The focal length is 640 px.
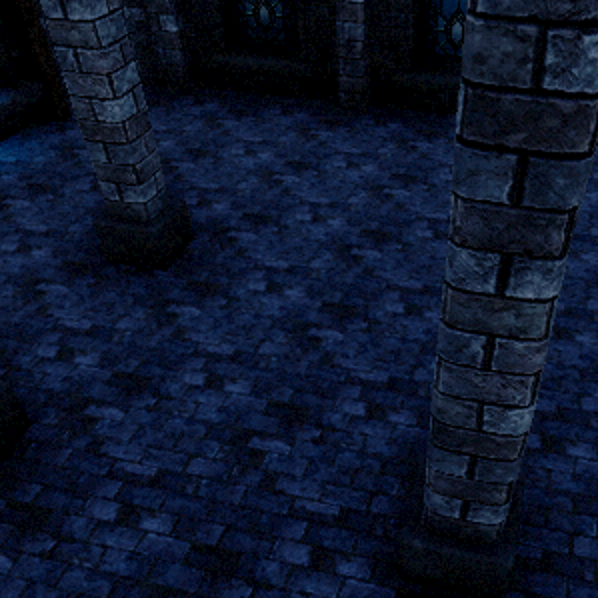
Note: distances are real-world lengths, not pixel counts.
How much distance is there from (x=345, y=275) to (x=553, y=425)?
2893 mm

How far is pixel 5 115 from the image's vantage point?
32.5 feet

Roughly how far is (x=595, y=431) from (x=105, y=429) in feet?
13.5

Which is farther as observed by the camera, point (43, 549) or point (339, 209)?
point (339, 209)

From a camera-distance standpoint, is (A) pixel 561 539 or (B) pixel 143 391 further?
(B) pixel 143 391

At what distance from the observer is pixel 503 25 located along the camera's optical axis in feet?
6.98

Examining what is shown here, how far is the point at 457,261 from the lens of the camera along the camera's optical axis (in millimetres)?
2656

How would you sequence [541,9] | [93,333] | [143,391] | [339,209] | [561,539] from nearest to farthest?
[541,9], [561,539], [143,391], [93,333], [339,209]

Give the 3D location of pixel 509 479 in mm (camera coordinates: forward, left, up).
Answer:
(3270, -1147, -980)

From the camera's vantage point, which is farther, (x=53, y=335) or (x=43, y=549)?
(x=53, y=335)

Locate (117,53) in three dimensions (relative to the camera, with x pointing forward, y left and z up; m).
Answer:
(6.44, 1.54, 2.08)

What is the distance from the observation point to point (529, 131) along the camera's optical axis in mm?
2259

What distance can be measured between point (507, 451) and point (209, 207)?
20.0 feet

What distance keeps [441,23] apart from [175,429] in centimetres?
761

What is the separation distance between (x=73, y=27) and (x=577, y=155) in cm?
515

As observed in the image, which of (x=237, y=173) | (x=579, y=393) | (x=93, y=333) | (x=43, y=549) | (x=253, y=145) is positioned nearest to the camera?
(x=43, y=549)

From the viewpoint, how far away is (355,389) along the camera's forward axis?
18.5ft

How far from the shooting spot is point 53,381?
6.06 meters

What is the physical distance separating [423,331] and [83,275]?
3.74 metres

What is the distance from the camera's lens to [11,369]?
624 centimetres

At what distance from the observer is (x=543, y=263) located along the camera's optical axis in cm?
251

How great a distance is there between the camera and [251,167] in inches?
369

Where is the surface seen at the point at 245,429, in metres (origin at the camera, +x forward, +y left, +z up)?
(5.36, 0.44, -1.11)
